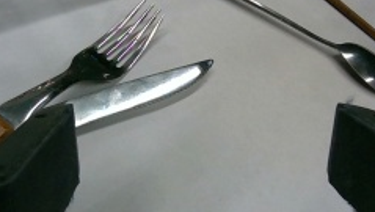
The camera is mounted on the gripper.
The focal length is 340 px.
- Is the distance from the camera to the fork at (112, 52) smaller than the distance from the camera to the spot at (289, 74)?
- yep
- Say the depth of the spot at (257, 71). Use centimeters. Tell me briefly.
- The spot at (257, 71) appears at a camera distance of 20.9 cm.
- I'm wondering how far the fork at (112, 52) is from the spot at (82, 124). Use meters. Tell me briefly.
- The straight-line distance between the spot at (82, 124) and the fork at (112, 52) is 0.046 m.
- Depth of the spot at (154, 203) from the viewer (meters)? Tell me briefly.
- The depth of the spot at (154, 203) is 0.145 m.
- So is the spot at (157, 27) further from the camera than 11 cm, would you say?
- yep
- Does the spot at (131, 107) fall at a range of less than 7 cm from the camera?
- nope
